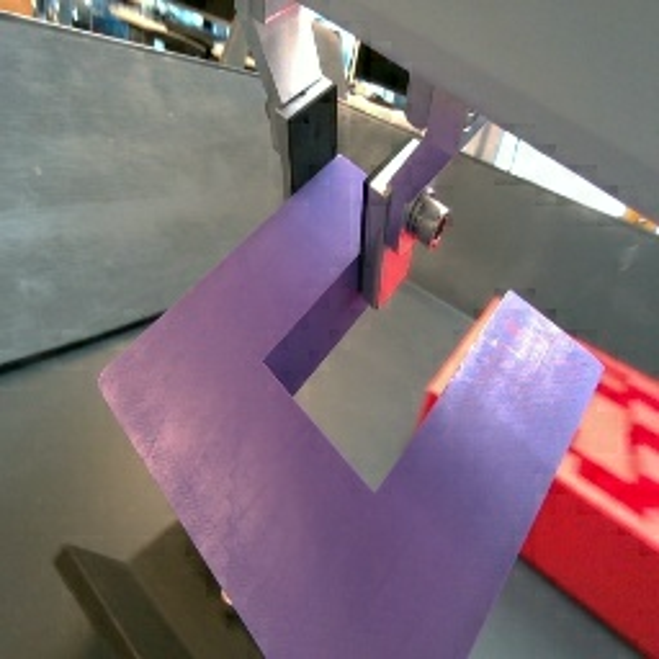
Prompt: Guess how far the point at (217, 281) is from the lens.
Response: 181 mm

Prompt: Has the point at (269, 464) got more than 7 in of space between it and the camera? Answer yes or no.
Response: no

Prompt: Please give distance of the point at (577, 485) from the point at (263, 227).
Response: 213 mm

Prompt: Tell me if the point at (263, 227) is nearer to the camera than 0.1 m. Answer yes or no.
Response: no

